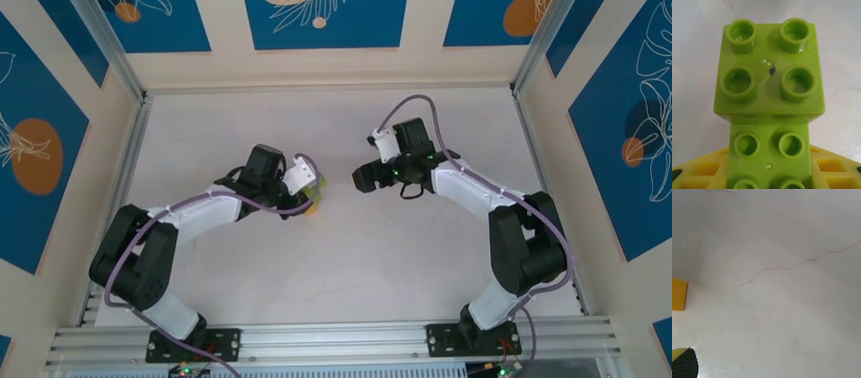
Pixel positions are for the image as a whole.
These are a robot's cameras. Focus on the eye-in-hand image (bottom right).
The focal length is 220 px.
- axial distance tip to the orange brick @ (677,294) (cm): 11.7
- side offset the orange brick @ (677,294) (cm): left by 10.8
